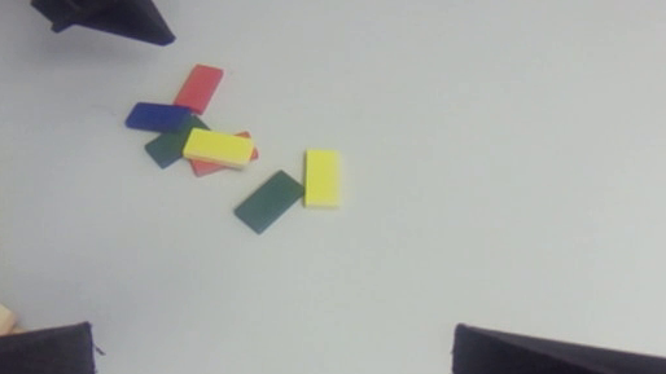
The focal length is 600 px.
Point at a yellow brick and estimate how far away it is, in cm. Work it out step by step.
Position in the image: (214, 148)
Endpoints: (186, 142), (250, 154)
Apparent size = √((250 − 186)² + (154 − 142)²) = 65 px
Real size ≈ 4.3 cm
Depth = focal length × real size ÷ apparent size = 600 × 4.3 ÷ 65 = 39.7 cm
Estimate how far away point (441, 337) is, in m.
0.320
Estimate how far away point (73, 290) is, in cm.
33.1
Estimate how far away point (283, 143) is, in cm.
39.5
